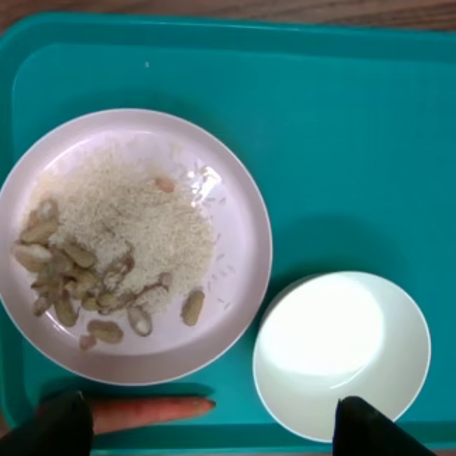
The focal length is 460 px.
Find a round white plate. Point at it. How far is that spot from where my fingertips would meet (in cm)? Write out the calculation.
Where the fingertips would meet: at (209, 414), depth ≈ 9.5 cm
Round white plate: at (149, 359), depth ≈ 32.8 cm
Ahead = object depth − fingertip depth = 32.8 − 9.5 = 23.3 cm
Right of the fingertips ≈ -4.6 cm
Down from the fingertips ≈ 4.3 cm
Straight-line distance = √(ahead² + right² + down²) = √(23.3² + (-4.6)² + 4.3²) = 24.1 cm
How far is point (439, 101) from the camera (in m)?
0.32
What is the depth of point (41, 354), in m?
0.33
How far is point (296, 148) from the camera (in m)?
0.32
